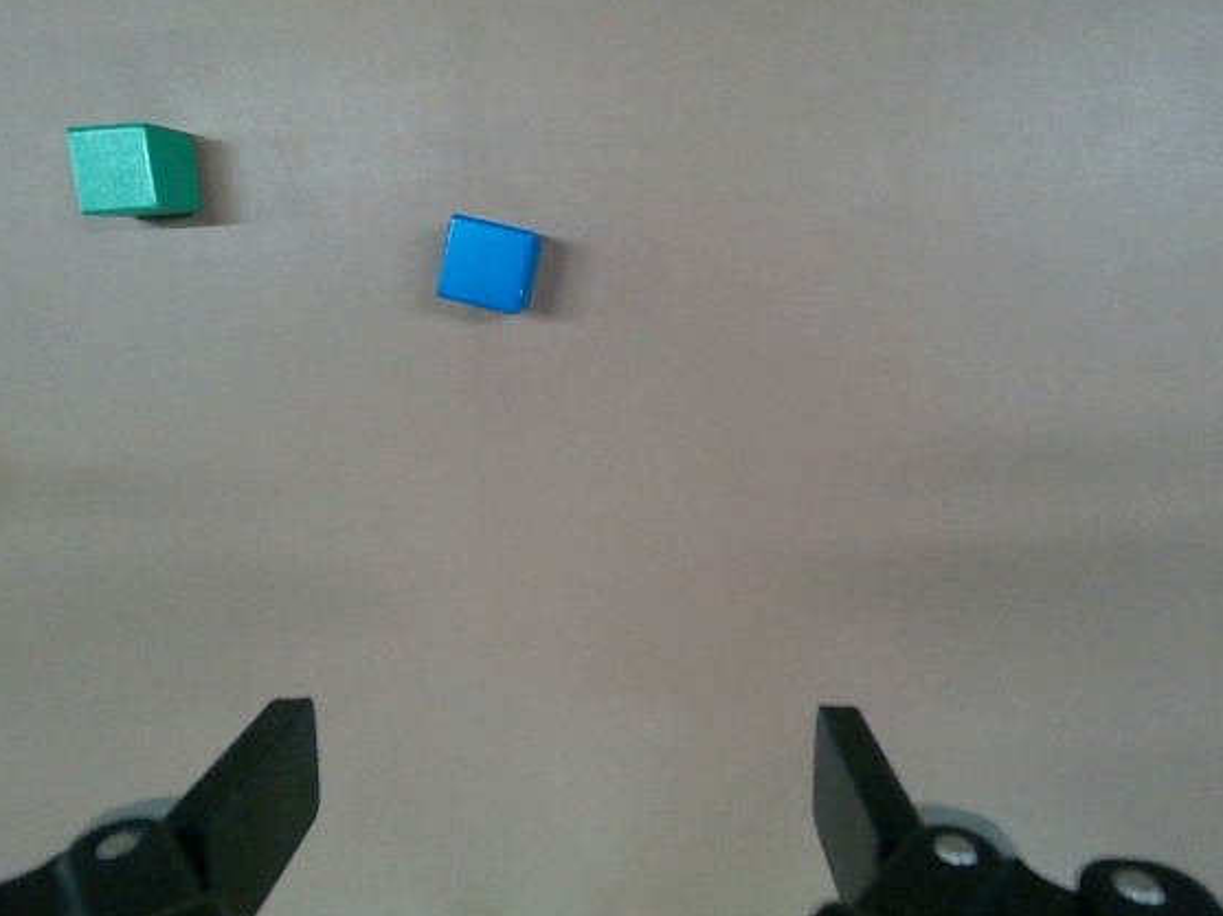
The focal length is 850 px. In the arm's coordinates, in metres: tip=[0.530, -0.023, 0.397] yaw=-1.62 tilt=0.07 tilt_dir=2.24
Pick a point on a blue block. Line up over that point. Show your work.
Blue block: pixel (490, 258)
Spot straight below the gripper: (640, 409)
Gap right in the picture ≈ -0.086 m
Gap up in the picture ≈ 0.098 m
Picture right, in the arm's axes = (cos(yaw), sin(yaw)) = (cos(-1.62), sin(-1.62)) = (-0.049, -0.999)
Picture up, in the arm's axes = (-sin(yaw), cos(yaw)) = (0.999, -0.049)
Move = gap right × picture right + gap up × picture up = -0.086 × (-0.049, -0.999) + 0.098 × (0.999, -0.049) = (0.102, 0.081) m
New position = tip + move = (0.530, -0.023) + (0.102, 0.081) = (0.632, 0.058) m
Length of the move = √(0.102² + 0.081²) = 0.130 m
Lined up before the move (within 0.02 m)? 0.130 ≥ 0.02, so no
